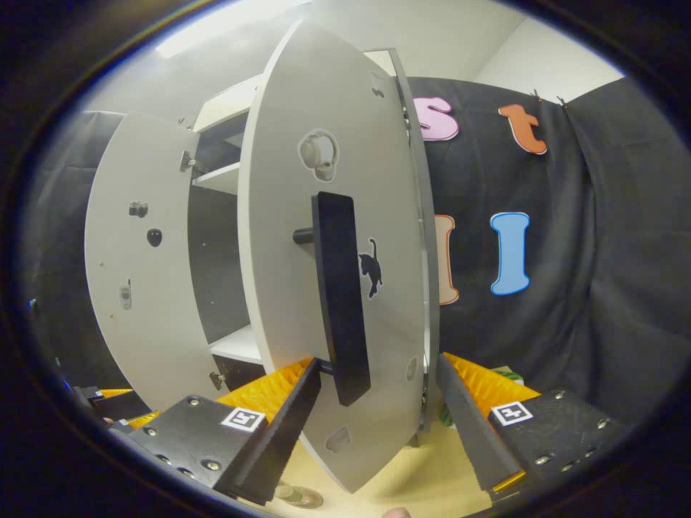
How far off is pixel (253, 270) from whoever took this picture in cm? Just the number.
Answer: 12.2
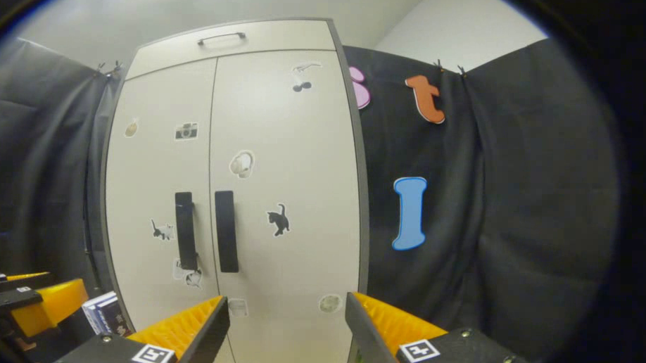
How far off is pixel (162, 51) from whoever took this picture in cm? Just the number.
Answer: 34.9
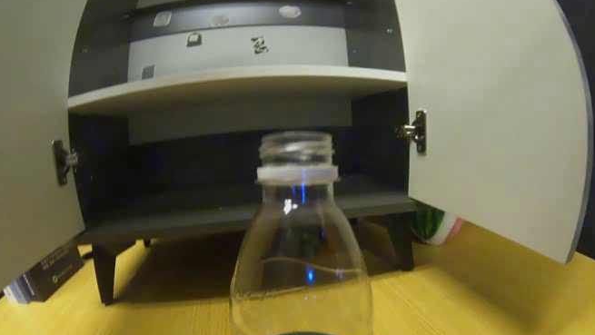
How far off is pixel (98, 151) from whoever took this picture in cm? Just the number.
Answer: 37.1
